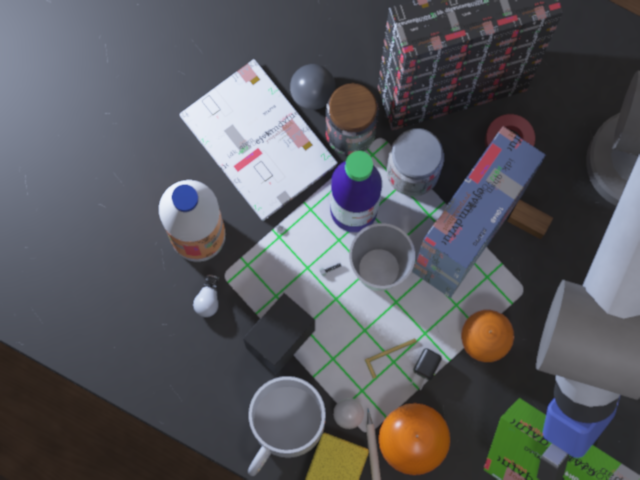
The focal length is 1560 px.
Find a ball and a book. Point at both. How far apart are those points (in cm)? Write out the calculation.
Ball: pixel (348, 413), depth ≈ 186.7 cm
Book: pixel (258, 140), depth ≈ 196.0 cm
Difference in the image plane ≈ 35.1 cm
Depth difference = 196.0 − 186.7 = 9.3 cm
Distance = √(difference in the image plane² + depth difference²) = √(35.1² + 9.3²) = 36.3 cm
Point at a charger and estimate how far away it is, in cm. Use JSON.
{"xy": [427, 365], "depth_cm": 189.4}
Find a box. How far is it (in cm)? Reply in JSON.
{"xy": [460, 54], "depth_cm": 173.6}
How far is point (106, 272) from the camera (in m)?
1.94
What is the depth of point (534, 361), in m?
1.92
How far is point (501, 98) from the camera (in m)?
1.98
